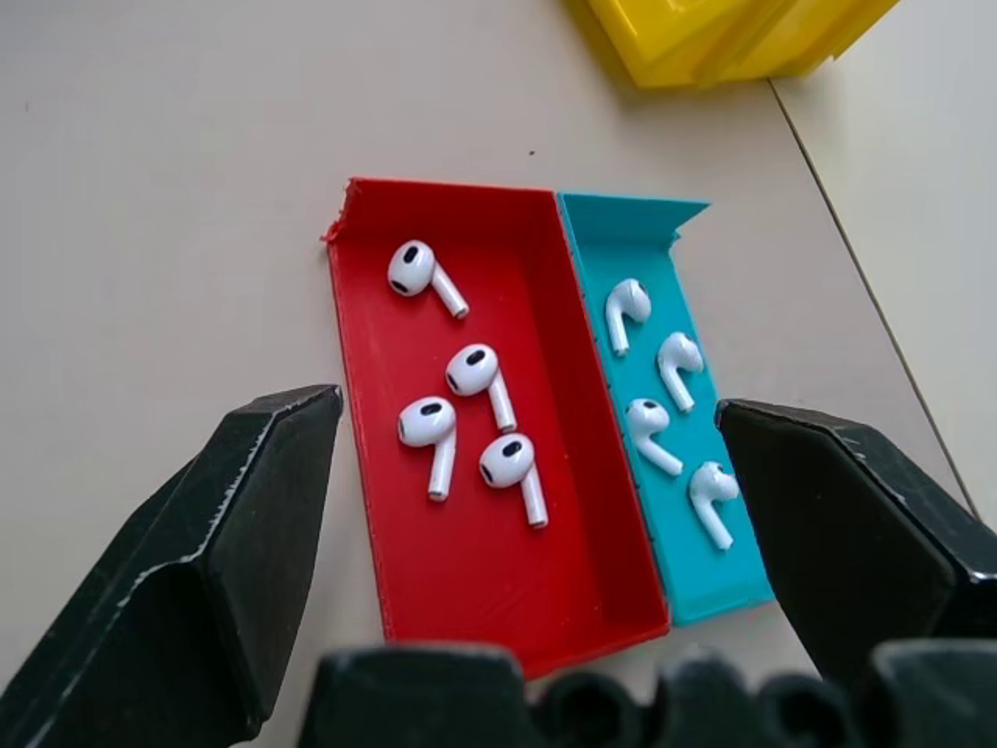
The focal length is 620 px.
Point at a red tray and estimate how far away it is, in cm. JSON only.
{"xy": [566, 592], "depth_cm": 19.1}
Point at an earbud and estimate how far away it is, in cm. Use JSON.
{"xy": [507, 463], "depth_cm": 19.0}
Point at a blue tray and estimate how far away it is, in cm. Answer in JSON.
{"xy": [620, 237], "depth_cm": 25.1}
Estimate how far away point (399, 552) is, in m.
0.177
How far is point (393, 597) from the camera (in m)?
0.172
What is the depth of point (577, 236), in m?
0.240
